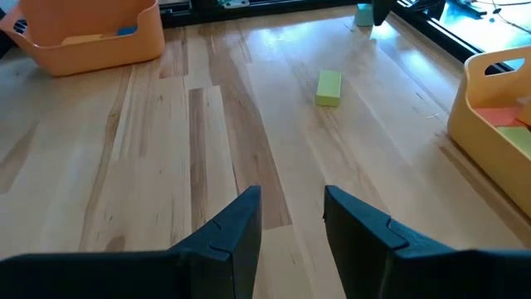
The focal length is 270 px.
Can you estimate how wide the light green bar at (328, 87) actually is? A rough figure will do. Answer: 3 centimeters
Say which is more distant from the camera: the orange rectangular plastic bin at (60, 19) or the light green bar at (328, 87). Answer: The orange rectangular plastic bin
